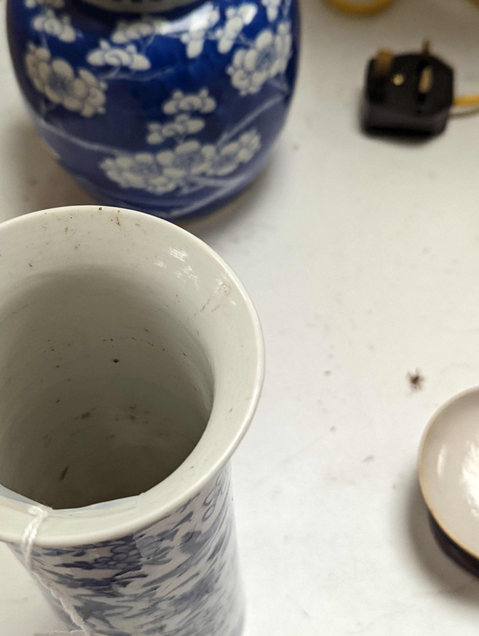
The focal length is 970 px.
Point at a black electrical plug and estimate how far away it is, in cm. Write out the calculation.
Location: (407, 93)
Edge pixels: (364, 100), (452, 85)
Size in the image = sqrt((452 - 364)^2 + (100 - 85)^2) = 89 px
Real size: about 4.9 cm
Distance from the camera = focal length * real size / size in the image = 970 * 4.9 / 89 = 53.4 cm
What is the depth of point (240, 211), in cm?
52.1
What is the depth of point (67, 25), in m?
0.41
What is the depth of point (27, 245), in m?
0.33
